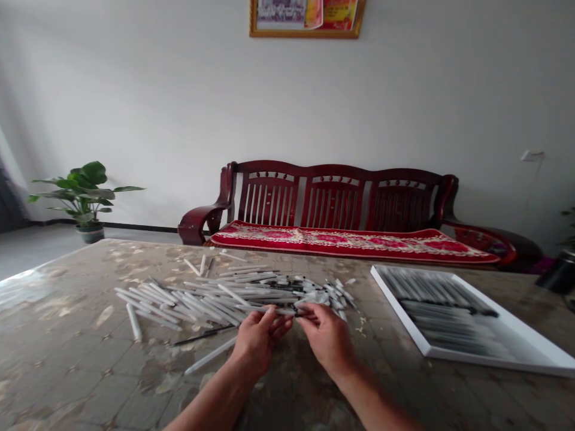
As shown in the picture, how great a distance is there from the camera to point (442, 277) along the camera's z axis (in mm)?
618

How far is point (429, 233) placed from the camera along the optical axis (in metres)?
1.482

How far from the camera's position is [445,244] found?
4.374ft

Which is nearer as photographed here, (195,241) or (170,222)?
(195,241)

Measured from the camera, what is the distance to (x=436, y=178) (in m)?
1.454

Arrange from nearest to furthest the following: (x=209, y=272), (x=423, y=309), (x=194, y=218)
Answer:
(x=423, y=309)
(x=209, y=272)
(x=194, y=218)

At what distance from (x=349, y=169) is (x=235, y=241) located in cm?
110.0

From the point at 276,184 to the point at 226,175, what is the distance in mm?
385

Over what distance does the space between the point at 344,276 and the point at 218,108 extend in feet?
5.505

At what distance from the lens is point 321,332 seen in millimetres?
318

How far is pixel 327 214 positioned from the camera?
1479 millimetres

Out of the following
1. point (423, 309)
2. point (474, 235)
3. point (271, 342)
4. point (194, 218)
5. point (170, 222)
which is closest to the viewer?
point (271, 342)

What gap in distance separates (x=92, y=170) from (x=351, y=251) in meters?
2.000

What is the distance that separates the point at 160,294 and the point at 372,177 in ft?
5.054

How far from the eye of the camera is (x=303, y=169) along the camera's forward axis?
4.753ft

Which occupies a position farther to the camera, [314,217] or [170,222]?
[170,222]

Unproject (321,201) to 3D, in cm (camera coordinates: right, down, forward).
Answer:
(25.8, -14.3, 148.1)

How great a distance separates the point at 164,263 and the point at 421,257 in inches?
47.95

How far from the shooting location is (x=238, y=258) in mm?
662

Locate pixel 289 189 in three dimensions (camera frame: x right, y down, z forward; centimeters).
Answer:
(1.0, -26.9, 146.5)

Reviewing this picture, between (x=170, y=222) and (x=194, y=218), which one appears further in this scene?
(x=170, y=222)

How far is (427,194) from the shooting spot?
1.501 meters

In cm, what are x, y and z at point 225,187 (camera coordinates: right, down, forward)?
(-48.2, -28.5, 142.2)
